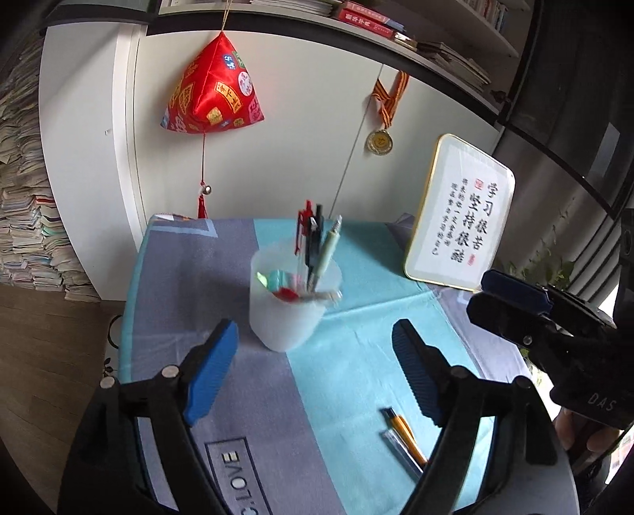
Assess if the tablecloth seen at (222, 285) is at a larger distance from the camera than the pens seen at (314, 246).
yes
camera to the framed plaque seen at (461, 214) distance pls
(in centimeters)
Looks like 34.1 centimeters.
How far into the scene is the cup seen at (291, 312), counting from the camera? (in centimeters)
That's 18.3 centimeters.
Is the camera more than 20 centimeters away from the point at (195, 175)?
yes
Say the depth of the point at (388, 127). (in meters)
It's 0.524 meters away.
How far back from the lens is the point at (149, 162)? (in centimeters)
I'd say 42.0 centimeters.
